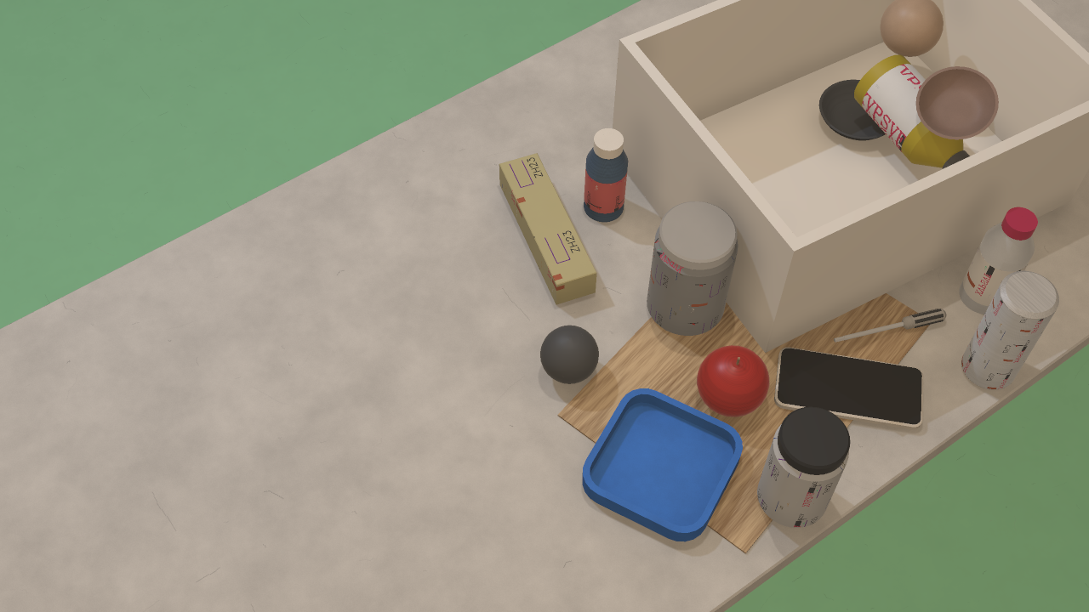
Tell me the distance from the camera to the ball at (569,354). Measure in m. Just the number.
1.22
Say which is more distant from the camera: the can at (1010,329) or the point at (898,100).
point at (898,100)
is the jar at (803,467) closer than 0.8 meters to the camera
No
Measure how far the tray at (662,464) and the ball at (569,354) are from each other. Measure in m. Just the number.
0.13
